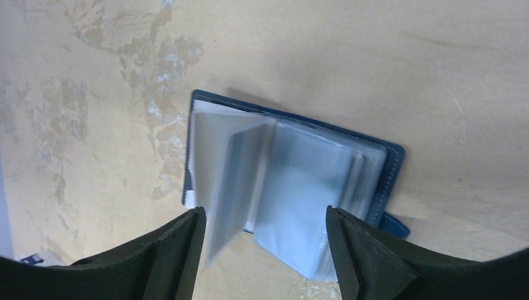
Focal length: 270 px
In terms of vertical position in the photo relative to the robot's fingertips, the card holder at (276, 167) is further up.
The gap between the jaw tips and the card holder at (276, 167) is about 1.8 inches.
